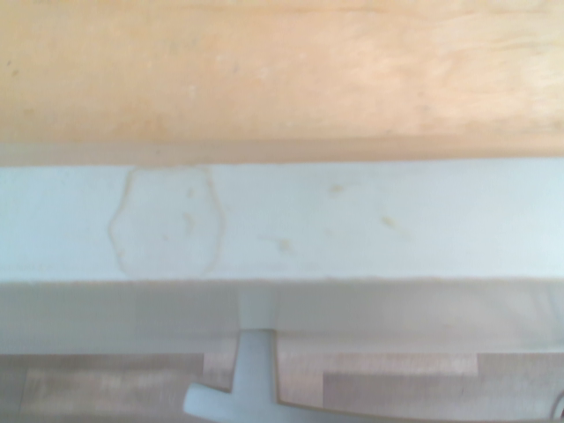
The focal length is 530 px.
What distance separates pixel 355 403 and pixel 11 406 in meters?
0.56

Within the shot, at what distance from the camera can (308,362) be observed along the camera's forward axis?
893mm

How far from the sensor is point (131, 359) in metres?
0.90

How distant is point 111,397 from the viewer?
2.896 feet

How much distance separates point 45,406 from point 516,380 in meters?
0.77

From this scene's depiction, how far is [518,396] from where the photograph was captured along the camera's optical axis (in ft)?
2.83

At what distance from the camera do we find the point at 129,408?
875 mm

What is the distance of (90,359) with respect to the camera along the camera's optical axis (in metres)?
0.91

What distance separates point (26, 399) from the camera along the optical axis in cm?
88.6

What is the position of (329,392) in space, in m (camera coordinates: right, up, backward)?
(0.074, -0.301, -0.875)

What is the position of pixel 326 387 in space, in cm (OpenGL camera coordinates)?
(7.0, -29.4, -87.8)

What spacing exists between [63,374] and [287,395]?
1.227ft

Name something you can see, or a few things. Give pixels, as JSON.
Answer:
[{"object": "silver handle", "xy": [247, 389]}]

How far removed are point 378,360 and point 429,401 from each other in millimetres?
99

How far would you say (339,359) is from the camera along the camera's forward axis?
35.20 inches
